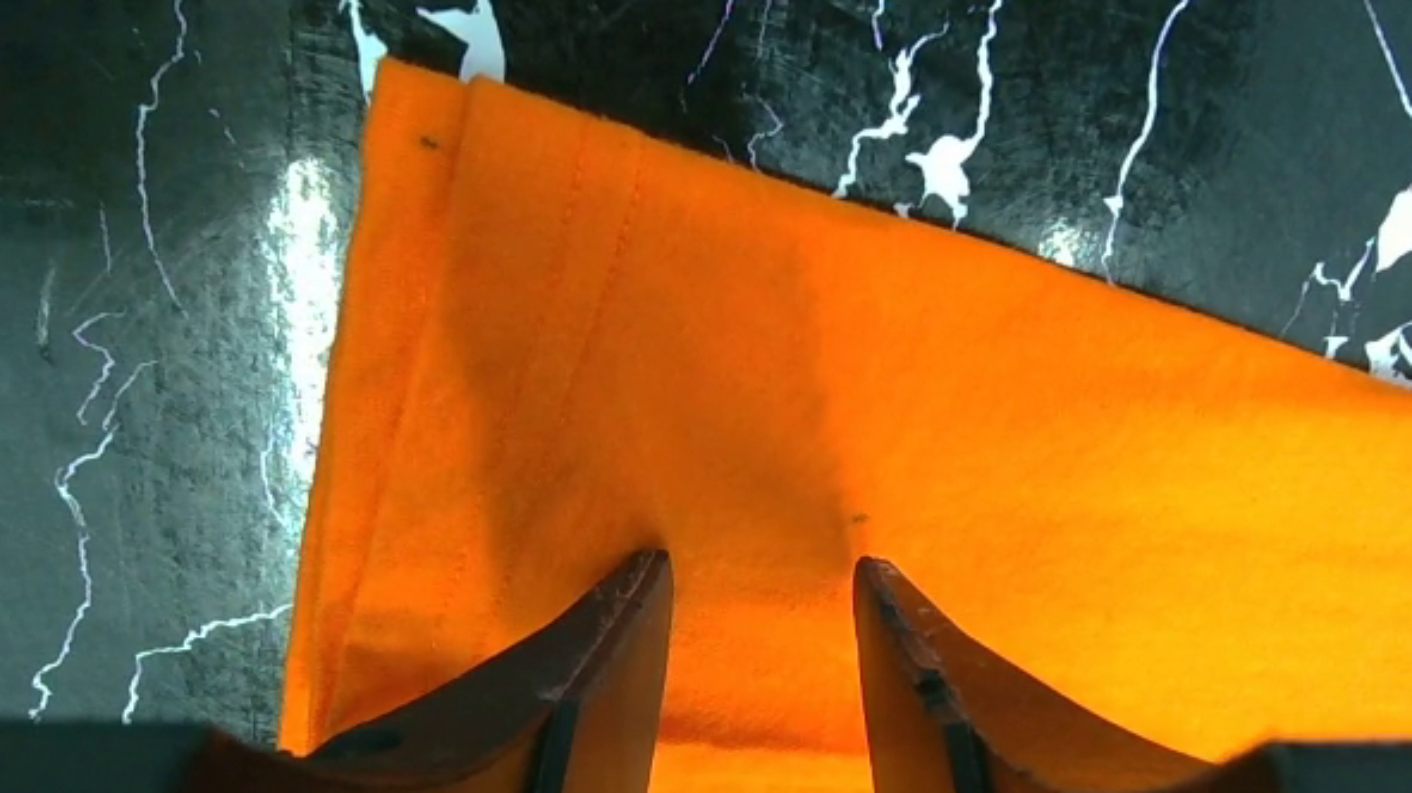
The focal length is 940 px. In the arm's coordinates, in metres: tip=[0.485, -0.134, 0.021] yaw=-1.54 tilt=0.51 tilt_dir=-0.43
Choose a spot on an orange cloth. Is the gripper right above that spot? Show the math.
Orange cloth: at (617, 340)
Going straight down, the gripper lands at: (749, 560)
Error right in the picture ≈ -0.020 m
Error up in the picture ≈ 0.039 m
Picture right, in the arm's axes = (cos(yaw), sin(yaw)) = (cos(-1.54), sin(-1.54)) = (0.031, -1.000)
Picture up, in the arm's axes = (-sin(yaw), cos(yaw)) = (1.000, 0.031)
Move = error right · picture right + error up · picture up = -0.020 · (0.031, -1.000) + 0.039 · (1.000, 0.031) = (0.038, 0.021) m
New position = tip + move = (0.485, -0.134) + (0.038, 0.021) = (0.523, -0.113) m
Distance to move = √(0.038² + 0.021²) = 0.043 m
Lined up (within 0.02 m)? 0.043 ≥ 0.02, so no
